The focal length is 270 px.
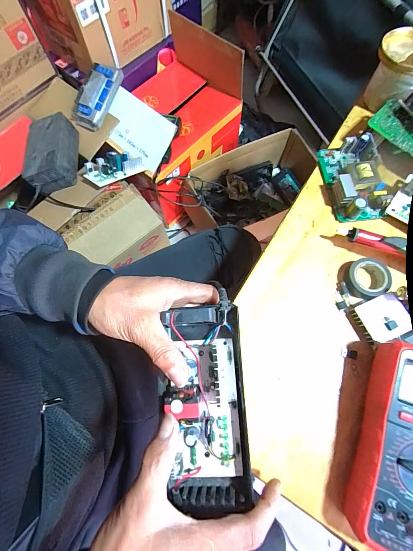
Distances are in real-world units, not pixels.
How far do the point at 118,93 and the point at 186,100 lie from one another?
21.3 centimetres

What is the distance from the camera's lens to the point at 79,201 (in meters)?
0.668

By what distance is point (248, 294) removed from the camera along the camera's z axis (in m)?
0.340

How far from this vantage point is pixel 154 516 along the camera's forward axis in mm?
201

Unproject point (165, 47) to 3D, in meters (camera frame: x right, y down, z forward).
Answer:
(-0.127, -0.707, 0.836)

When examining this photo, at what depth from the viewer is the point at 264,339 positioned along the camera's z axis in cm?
32.6

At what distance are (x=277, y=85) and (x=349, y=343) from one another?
3.581ft

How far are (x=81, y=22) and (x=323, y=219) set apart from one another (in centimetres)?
75.6

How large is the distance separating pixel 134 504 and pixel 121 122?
82.5cm

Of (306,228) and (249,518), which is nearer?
(249,518)

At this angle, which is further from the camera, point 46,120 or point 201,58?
point 201,58

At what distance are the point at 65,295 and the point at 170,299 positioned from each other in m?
0.096

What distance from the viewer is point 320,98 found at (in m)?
0.832

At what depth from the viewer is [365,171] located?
14.44 inches

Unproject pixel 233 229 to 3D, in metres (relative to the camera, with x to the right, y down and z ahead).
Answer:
(0.052, -0.087, 0.508)

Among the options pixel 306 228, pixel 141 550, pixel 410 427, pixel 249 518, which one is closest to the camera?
pixel 141 550

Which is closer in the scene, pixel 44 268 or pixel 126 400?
pixel 44 268

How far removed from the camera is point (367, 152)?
38.4cm

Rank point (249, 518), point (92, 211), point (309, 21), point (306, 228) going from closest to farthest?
point (249, 518), point (306, 228), point (92, 211), point (309, 21)

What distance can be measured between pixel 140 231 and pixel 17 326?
1.266 feet

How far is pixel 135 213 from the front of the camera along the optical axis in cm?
65.2

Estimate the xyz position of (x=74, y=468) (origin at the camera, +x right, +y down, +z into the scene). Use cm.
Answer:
(-14.2, 20.8, 29.0)

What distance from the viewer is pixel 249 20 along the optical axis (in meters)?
1.099
